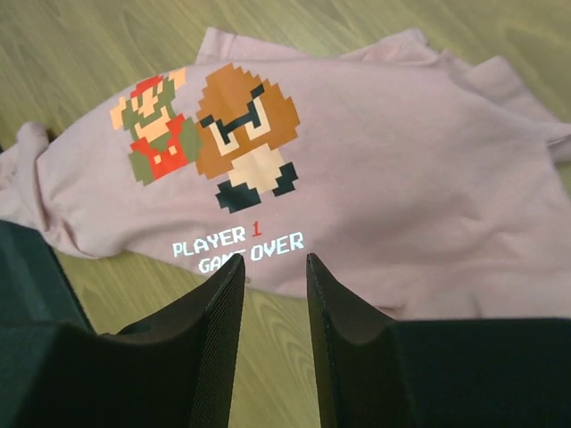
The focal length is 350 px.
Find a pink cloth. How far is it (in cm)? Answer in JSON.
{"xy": [393, 160], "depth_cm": 23.7}
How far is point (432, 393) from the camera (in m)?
0.030
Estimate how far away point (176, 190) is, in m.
0.317
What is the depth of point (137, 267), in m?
0.361
